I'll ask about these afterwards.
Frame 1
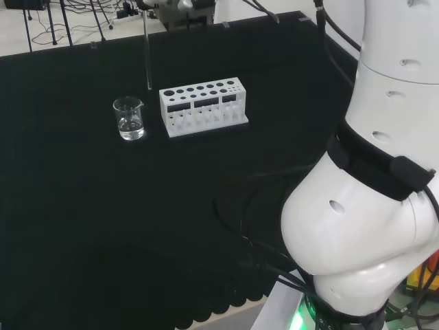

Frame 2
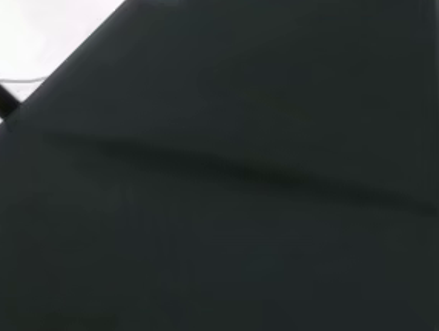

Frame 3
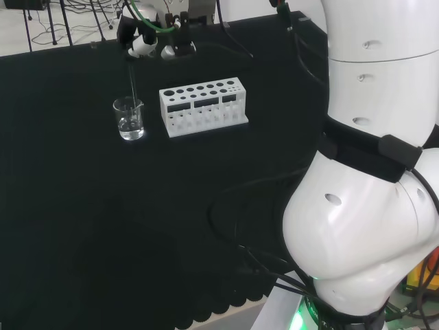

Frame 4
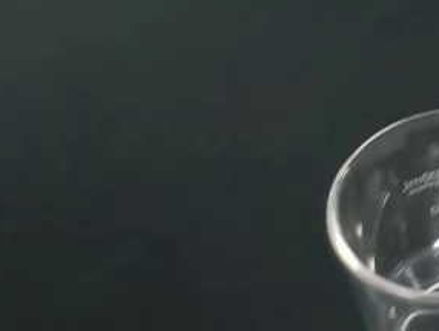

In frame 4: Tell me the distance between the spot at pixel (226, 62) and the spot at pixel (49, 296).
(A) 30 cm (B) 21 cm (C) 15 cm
C
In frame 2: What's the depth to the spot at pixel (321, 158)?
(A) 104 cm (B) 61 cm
B
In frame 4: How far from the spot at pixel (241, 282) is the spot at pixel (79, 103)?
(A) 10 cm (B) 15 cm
B
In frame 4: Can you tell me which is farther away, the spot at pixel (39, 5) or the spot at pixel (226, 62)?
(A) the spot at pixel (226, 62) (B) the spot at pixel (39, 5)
B
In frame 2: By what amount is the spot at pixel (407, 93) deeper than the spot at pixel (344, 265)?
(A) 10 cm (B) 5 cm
A
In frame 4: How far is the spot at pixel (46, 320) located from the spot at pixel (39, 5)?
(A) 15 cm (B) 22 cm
B
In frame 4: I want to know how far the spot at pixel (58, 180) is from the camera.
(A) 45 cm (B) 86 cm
A
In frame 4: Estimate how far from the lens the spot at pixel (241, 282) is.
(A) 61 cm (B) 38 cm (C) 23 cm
B
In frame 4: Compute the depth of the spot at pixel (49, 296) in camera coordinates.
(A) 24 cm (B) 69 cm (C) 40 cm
C
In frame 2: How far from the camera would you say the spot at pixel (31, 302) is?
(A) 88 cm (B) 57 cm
B
